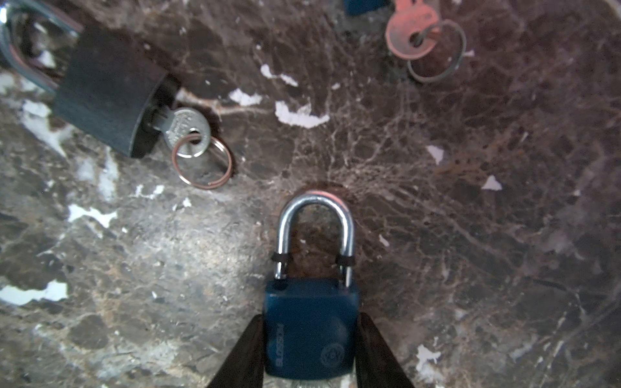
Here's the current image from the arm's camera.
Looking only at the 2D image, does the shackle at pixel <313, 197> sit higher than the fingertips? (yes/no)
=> Yes
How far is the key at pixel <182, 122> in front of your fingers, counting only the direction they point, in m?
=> Approx. 0.022 m
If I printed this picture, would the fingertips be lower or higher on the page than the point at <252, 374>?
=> Higher
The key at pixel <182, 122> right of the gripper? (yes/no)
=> No
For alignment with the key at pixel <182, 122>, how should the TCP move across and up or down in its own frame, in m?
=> 0.045 m to the left / 0.076 m up
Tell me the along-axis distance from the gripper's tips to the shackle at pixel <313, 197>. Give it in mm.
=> Approx. 15 mm
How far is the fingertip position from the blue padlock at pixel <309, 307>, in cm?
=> Approx. 1.7 cm
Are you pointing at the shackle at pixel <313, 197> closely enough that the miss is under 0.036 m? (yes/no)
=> No
